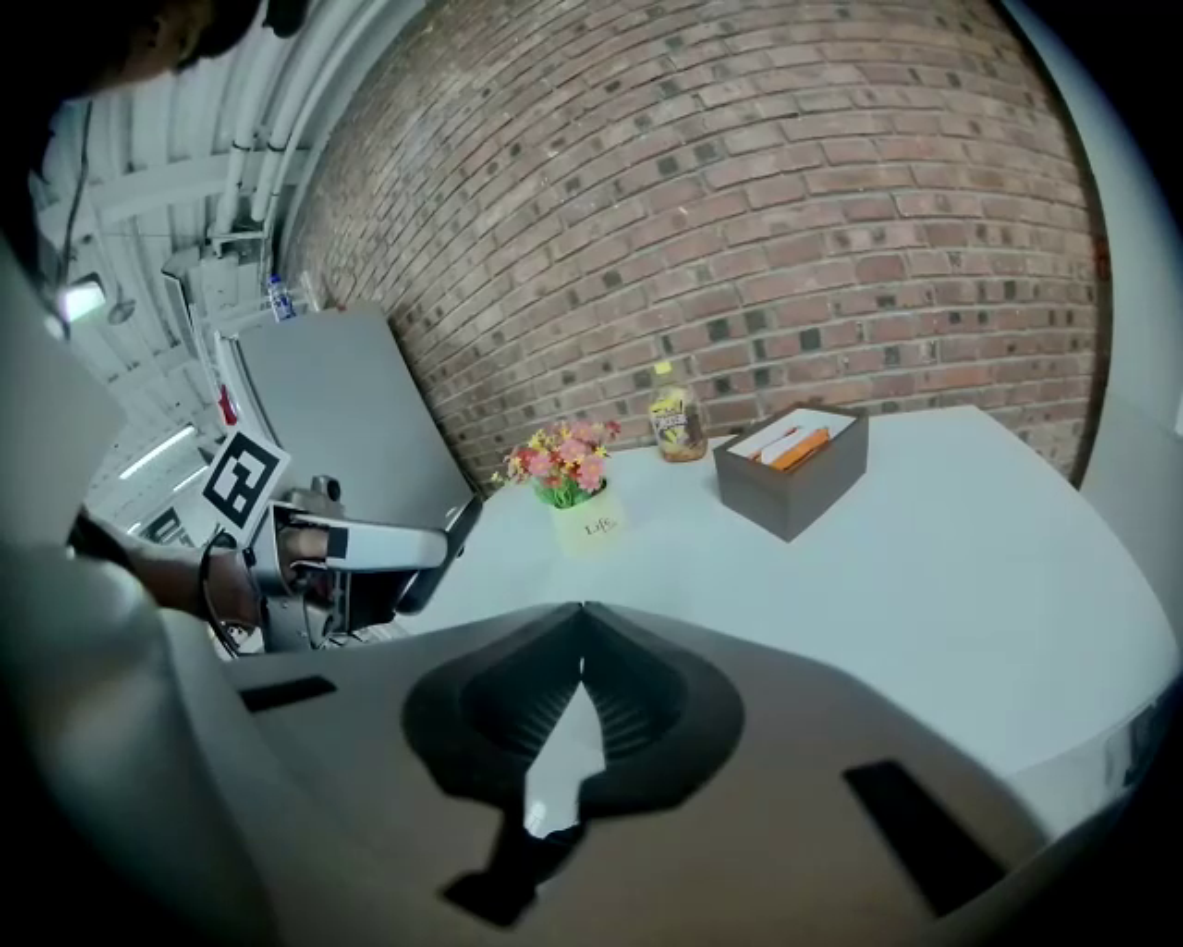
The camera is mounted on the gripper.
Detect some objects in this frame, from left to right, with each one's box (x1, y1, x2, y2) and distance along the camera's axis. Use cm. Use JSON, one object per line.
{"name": "yellow bottle", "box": [649, 363, 708, 462], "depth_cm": 51.4}
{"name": "gray box", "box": [713, 403, 869, 542], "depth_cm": 27.2}
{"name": "orange object", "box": [769, 427, 830, 472], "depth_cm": 31.9}

